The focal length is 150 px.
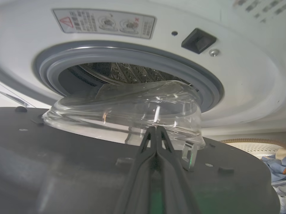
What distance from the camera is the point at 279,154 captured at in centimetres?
35.6

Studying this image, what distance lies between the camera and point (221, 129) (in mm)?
443

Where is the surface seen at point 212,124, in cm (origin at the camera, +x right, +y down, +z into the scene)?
(19.2, 5.0, 39.9)

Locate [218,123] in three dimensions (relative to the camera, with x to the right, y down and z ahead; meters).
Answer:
(0.194, 0.043, 0.373)

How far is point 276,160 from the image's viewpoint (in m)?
0.35

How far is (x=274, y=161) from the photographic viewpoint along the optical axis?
0.35 m

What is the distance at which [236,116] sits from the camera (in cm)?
28.1

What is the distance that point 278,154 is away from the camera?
14.13 inches

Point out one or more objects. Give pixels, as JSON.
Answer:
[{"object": "grey gasket", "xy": [127, 55]}, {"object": "glass bowl", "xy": [122, 107]}]

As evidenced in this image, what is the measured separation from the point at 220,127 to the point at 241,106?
0.678 ft

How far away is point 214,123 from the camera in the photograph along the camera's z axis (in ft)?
1.23

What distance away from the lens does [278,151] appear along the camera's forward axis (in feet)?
1.19
